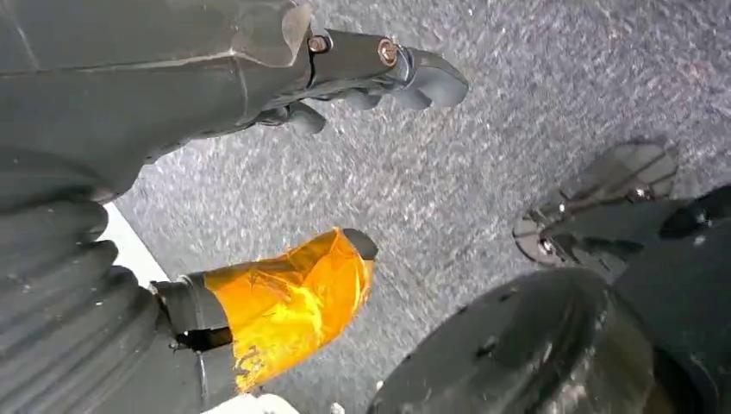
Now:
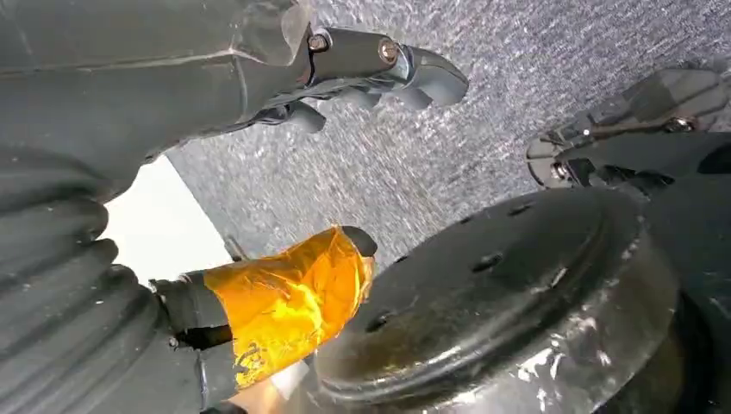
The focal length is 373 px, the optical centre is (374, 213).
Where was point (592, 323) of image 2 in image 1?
[582, 390]
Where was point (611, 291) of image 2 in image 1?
[592, 360]
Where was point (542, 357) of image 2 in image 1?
out of view
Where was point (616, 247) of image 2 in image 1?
[590, 319]
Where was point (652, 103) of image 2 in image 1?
[613, 174]
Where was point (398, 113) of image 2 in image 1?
[386, 208]
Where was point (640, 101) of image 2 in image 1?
[603, 174]
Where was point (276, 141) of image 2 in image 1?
[271, 248]
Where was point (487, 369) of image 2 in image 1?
out of view
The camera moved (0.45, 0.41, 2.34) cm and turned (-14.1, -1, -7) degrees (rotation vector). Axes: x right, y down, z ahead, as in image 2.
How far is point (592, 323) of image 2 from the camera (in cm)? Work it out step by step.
In image 1: (582, 390)
Lens distortion: small
Without the rotation = (582, 390) rotated by (14.1, 1, 7) degrees = (556, 310)
Shift in x = 556 - 592 = -36 px
Pixels from centre = 556 - 374 = 182 px
Depth = (focal length * move right - pixels from centre * move ahead) / shift = (373 * 0.45 - 182 * 2.34) / (-36) = (167.85 - 425.88) / (-36) = -258.03 / (-36) = 7.2 cm
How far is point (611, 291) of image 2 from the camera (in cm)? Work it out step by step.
In image 1: (592, 360)
Lens distortion: small
Without the rotation = (592, 360) rotated by (14.1, 1, 7) degrees = (572, 286)
Shift in x = 572 - 611 = -39 px
Pixels from centre = 572 - 374 = 198 px
Depth = (focal length * move right - pixels from centre * move ahead) / shift = (373 * 0.45 - 198 * 2.34) / (-39) = (167.85 - 463.32) / (-39) = -295.47 / (-39) = 7.6 cm
